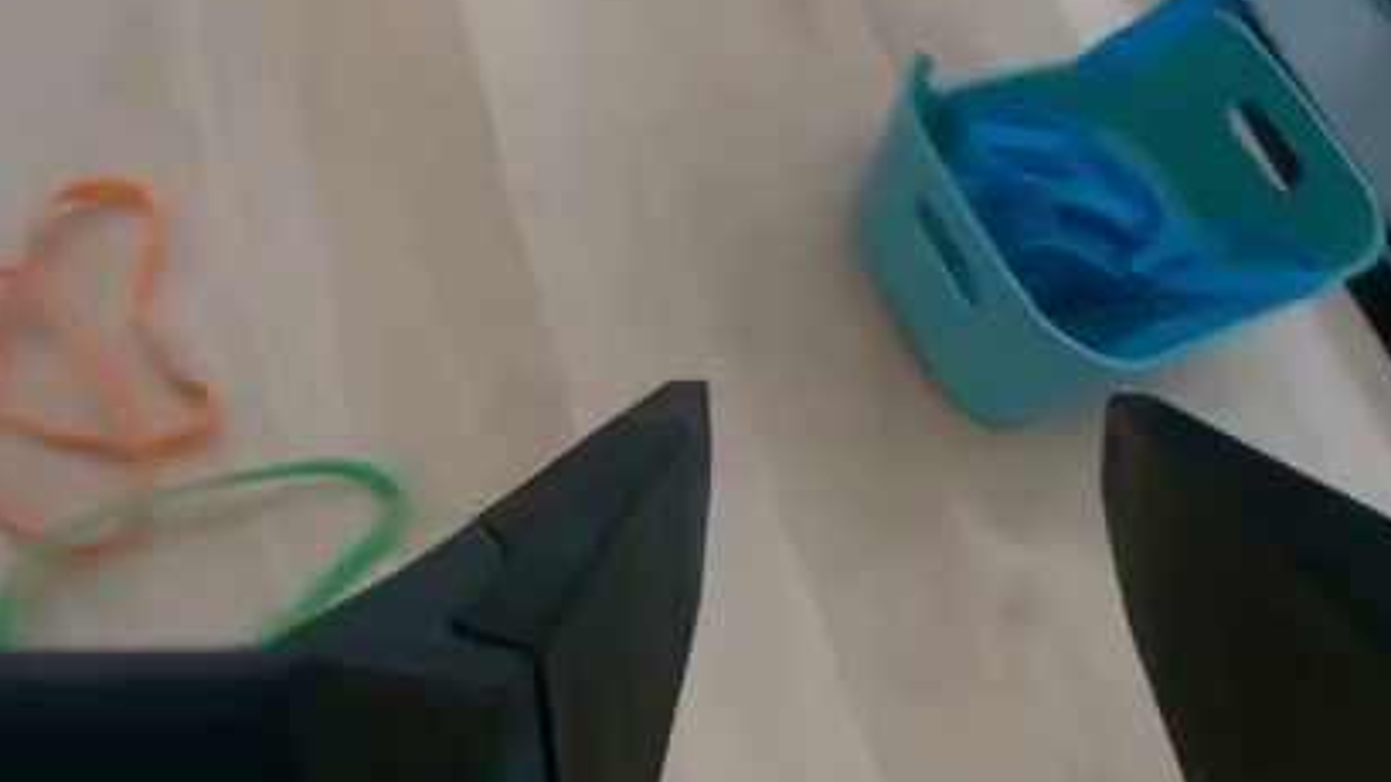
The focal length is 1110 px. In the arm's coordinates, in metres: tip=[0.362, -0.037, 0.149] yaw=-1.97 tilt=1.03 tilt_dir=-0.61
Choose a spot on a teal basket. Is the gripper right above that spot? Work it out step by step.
Teal basket: pixel (1263, 178)
Going straight down, the gripper lands at: (617, 747)
Error right in the image ≈ 0.193 m
Error up in the image ≈ 0.183 m
Image right, in the arm's axes = (cos(yaw), sin(yaw)) = (cos(-1.97), sin(-1.97)) = (-0.389, -0.921)
Image up, in the arm's axes = (-sin(yaw), cos(yaw)) = (0.921, -0.389)
Move = error right × image right + error up × image up = 0.193 × (-0.389, -0.921) + 0.183 × (0.921, -0.389) = (0.093, -0.249) m
New position = tip + move = (0.362, -0.037) + (0.093, -0.249) = (0.455, -0.286) m
Length of the move = √(0.093² + (-0.249)²) = 0.266 m
Lined up (within 0.02 m)? 0.266 ≥ 0.02, so no
